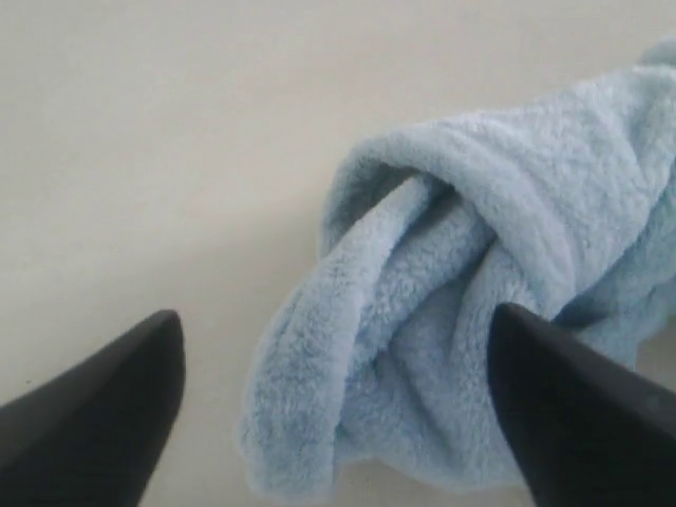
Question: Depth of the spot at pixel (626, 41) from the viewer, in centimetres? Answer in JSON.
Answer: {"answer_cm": 29.3}

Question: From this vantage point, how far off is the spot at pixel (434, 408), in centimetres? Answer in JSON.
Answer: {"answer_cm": 16.8}

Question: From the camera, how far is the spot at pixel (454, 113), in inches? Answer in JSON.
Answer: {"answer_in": 11.0}

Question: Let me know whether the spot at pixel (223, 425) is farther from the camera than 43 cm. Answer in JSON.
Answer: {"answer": false}

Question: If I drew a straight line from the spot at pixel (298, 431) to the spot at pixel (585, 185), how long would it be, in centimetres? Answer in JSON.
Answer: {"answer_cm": 11.9}

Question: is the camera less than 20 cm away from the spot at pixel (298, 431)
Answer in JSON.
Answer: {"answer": true}

